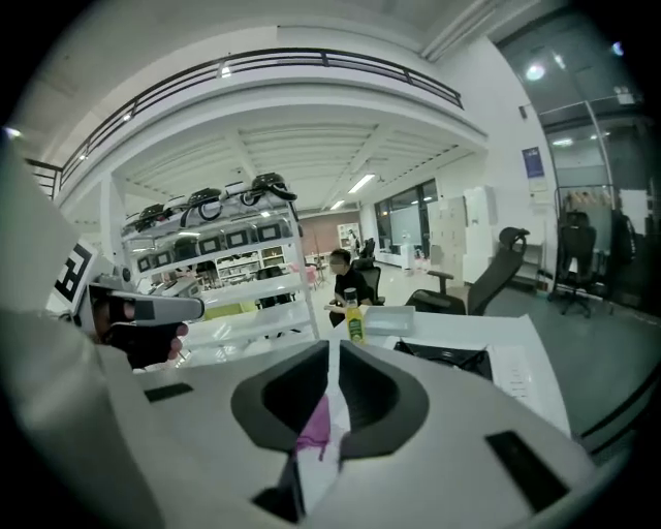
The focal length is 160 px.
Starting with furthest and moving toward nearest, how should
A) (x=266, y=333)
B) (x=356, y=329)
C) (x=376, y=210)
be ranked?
1. (x=376, y=210)
2. (x=266, y=333)
3. (x=356, y=329)

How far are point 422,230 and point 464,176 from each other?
191.6cm

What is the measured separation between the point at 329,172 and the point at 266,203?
2.290 metres

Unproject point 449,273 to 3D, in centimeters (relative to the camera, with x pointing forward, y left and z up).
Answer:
(273.3, -229.0, -14.8)

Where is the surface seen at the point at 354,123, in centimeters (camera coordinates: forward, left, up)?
(167.0, -25.7, 192.7)

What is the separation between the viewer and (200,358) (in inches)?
62.01

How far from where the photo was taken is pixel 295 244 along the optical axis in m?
1.281

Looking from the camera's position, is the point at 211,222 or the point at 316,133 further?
the point at 316,133

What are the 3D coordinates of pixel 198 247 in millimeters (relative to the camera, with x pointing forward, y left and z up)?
(1237, 1341, 181)

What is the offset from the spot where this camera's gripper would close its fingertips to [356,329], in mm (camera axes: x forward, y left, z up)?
(325, -68, -130)

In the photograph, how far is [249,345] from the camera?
1901 millimetres

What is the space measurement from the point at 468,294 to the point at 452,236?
2023 mm

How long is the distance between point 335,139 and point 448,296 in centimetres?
256.5

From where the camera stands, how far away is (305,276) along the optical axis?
135.2cm

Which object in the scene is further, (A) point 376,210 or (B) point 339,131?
(A) point 376,210

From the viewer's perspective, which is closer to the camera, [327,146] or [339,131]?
[339,131]

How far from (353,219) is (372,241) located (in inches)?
50.14

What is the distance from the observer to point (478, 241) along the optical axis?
203.8 cm

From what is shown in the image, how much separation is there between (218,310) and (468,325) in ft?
8.326

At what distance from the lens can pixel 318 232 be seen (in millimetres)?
5691

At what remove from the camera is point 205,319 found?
1.744 m

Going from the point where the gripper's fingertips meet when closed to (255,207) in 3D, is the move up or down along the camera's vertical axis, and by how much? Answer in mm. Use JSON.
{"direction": "up", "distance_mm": 691}

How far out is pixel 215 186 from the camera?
2448 millimetres

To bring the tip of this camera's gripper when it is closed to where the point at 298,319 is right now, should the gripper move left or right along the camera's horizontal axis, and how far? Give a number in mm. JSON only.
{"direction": "left", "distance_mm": 352}

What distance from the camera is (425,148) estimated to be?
2366 mm

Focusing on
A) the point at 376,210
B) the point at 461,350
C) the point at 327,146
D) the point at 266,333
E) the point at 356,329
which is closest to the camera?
the point at 461,350

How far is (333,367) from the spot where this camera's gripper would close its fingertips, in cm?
38.1
